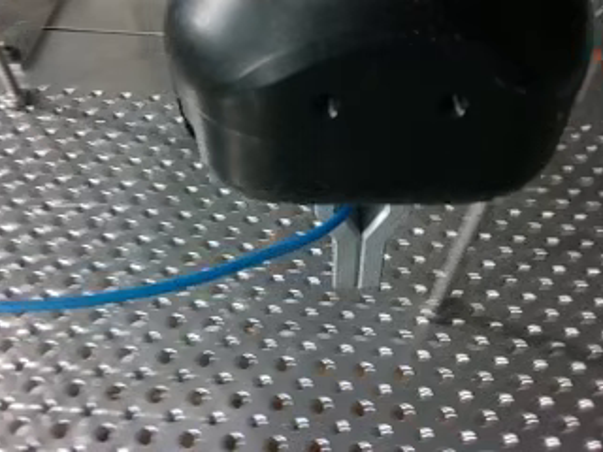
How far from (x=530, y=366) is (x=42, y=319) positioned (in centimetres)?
25.5

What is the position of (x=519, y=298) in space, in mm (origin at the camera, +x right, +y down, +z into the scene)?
(122, 41, 319)

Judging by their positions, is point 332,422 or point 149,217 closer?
point 332,422

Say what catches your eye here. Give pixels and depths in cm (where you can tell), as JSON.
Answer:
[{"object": "table", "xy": [191, 396], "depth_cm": 28.0}, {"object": "blue cable", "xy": [191, 279]}]

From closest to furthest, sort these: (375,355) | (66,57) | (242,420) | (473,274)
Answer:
(242,420), (375,355), (473,274), (66,57)

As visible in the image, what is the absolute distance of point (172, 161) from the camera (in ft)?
1.217

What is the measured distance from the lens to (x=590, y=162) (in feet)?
1.240

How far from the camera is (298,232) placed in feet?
1.113

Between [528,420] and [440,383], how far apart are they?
0.045 metres

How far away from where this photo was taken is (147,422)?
27.2 centimetres

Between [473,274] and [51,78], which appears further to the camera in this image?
[51,78]

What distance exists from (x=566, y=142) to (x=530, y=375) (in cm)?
17.8

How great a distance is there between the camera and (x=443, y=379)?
287 mm

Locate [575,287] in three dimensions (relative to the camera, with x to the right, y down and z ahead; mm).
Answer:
(157, 35, 325)

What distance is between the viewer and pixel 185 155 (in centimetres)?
37.7

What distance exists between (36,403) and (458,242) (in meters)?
0.214

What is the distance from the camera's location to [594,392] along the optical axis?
0.285 m

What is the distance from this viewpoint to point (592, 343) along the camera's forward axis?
0.987 feet
